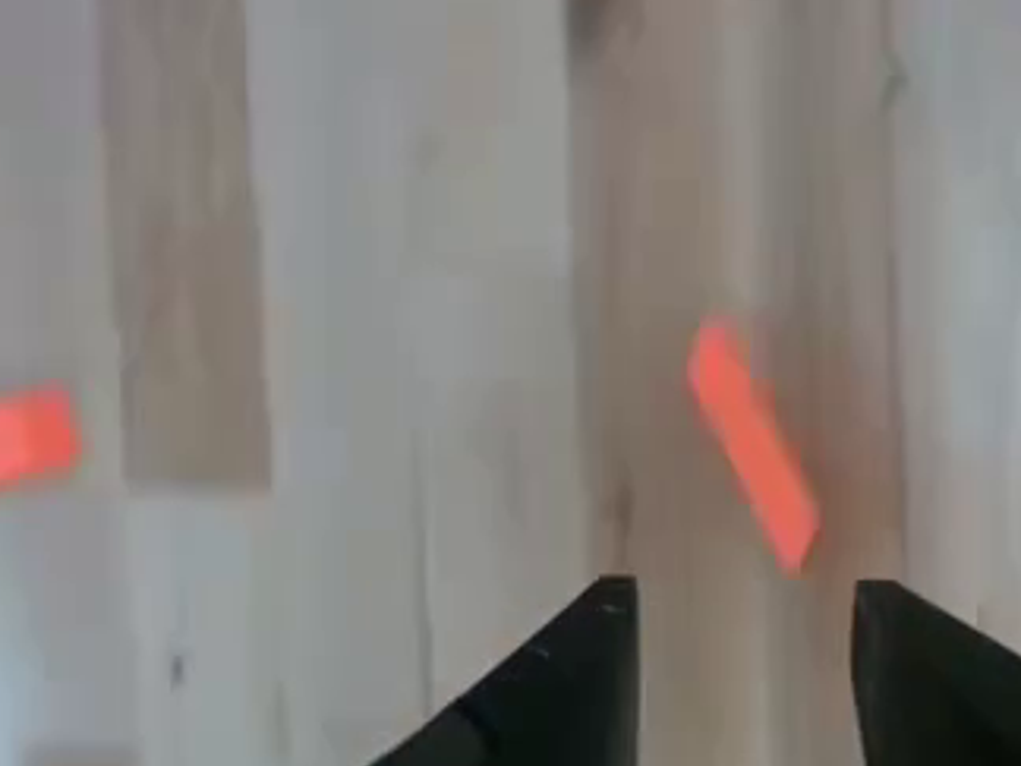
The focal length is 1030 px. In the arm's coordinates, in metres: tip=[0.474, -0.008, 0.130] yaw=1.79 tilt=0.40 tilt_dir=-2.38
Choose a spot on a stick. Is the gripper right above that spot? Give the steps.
Stick: at (751, 442)
Going straight down, the gripper lands at: (821, 514)
Error right in the picture ≈ -0.017 m
Error up in the picture ≈ 0.017 m
Picture right, in the arm's axes = (cos(yaw), sin(yaw)) = (cos(1.79), sin(1.79)) = (-0.217, 0.976)
Picture up, in the arm's axes = (-sin(yaw), cos(yaw)) = (-0.976, -0.217)
Move = error right × picture right + error up × picture up = -0.017 × (-0.217, 0.976) + 0.017 × (-0.976, -0.217) = (-0.013, -0.020) m
Target = tip + move = (0.474, -0.008) + (-0.013, -0.020) = (0.461, -0.028) m
Distance to move = √((-0.013)² + (-0.020)²) = 0.024 m
Lined up (within 0.02 m)? 0.024 ≥ 0.02, so no
